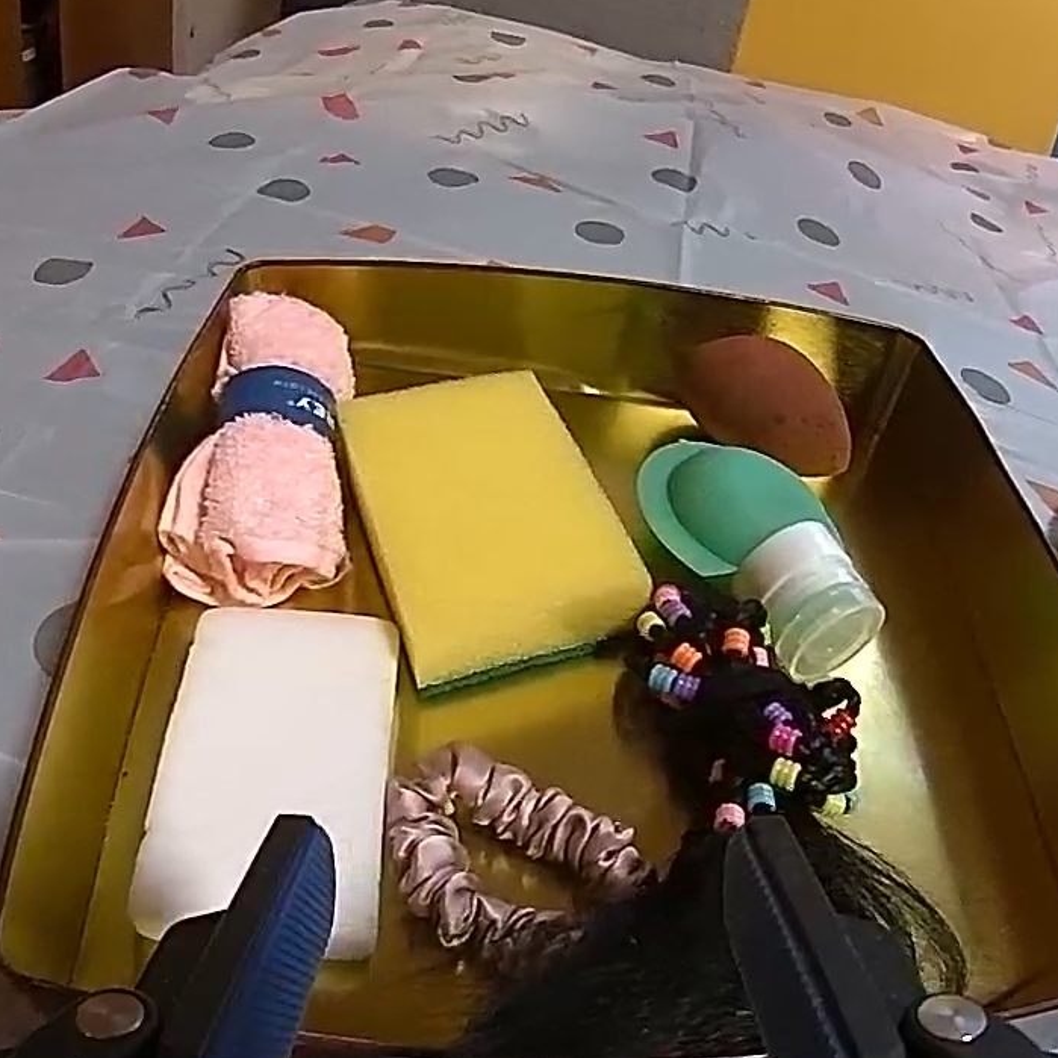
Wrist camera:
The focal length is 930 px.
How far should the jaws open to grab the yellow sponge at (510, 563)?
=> 7.1 cm
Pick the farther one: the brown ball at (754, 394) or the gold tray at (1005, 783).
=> the brown ball
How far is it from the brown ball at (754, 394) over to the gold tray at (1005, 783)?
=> 16.2 cm
